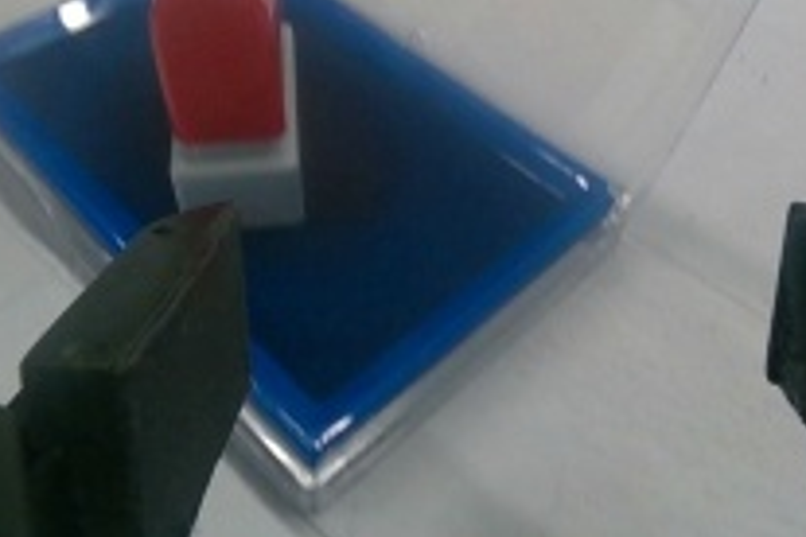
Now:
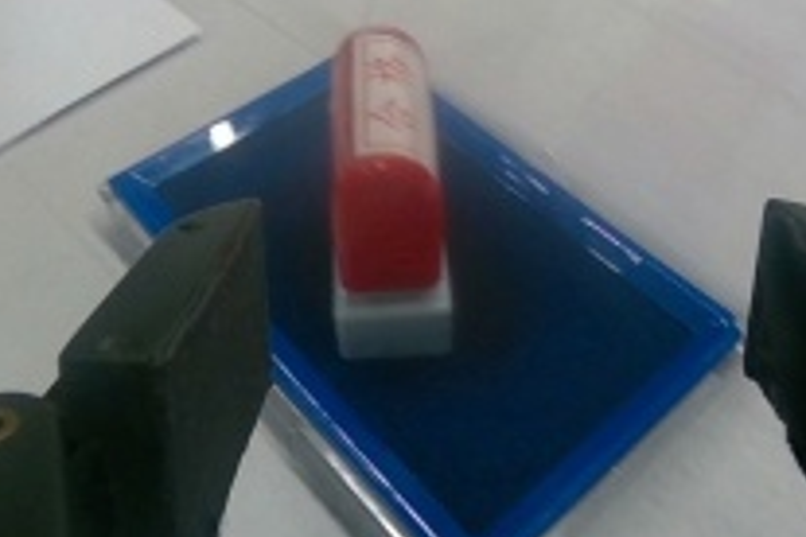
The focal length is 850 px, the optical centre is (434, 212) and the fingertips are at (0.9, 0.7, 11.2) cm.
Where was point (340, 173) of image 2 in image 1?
out of view
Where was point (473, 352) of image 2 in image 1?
[327, 217]
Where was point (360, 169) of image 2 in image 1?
out of view
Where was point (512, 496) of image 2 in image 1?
[361, 360]
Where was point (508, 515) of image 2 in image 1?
[356, 379]
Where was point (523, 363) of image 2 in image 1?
[380, 229]
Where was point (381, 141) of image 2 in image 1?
out of view
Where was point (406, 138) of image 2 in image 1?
out of view
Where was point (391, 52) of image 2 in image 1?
out of view
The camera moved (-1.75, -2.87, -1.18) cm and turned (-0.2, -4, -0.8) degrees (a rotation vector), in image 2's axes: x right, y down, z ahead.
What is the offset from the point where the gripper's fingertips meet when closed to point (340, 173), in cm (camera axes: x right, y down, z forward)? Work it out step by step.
Match in image 1: out of view, so can't triangulate
Depth ≈ 15.2 cm
Right of the camera = (x − centre x) × depth ÷ focal length = (340 − 434) × 15.2 ÷ 850 = -1.7 cm
Down from the camera = (y − centre y) × depth ÷ focal length = (173 − 212) × 15.2 ÷ 850 = -0.7 cm
Offset = (right, down, depth) − fingertips = (-1.7, -0.7, 15.2) − (0.9, 0.7, 11.2) = (-2.6, -1.4, 4.0) cm
Is that point where the fingertips would close? no
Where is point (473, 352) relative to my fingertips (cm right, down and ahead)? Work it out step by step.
Match in image 1: (327, 217)
Lens distortion: small
With the camera's turn undone = (327, 217) rotated by (0.2, 4, 0.8) degrees = (387, 213)
Shift in y = 213 − 352 = -139 px
Pixels from centre = 213 − 212 = 1 px
Depth = (focal length × move down − pixels from centre × move ahead) ÷ shift = (850 × (-2.87) − 1 × (-1.18)) ÷ (-139) = (-2439.5 − (-1.18)) ÷ (-139) = -2438.32 ÷ (-139) = 17.5 cm
Right of the camera = (x − centre x) × depth ÷ focal length = (473 − 434) × 17.5 ÷ 850 = 0.8 cm
Down from the camera = (y − centre y) × depth ÷ focal length = (352 − 212) × 17.5 ÷ 850 = 2.9 cm
Offset = (right, down, depth) − fingertips = (0.8, 2.9, 17.5) − (0.9, 0.7, 11.2) = (-0.1, 2.2, 6.3) cm
Is that point where the fingertips would close? no
